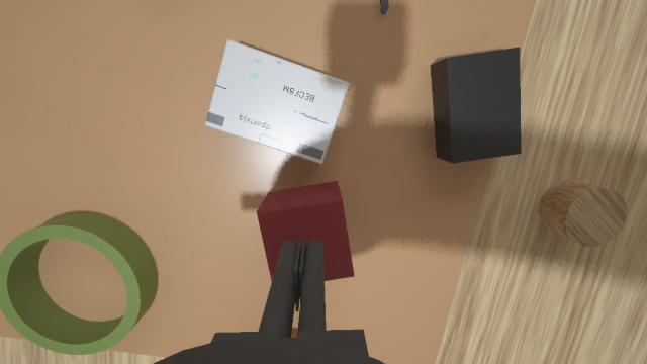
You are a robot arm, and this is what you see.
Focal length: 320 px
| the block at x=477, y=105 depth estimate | 7.3 inches |
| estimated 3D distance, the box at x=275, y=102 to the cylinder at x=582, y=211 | 7.9 inches |
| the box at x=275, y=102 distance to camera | 7.4 inches |
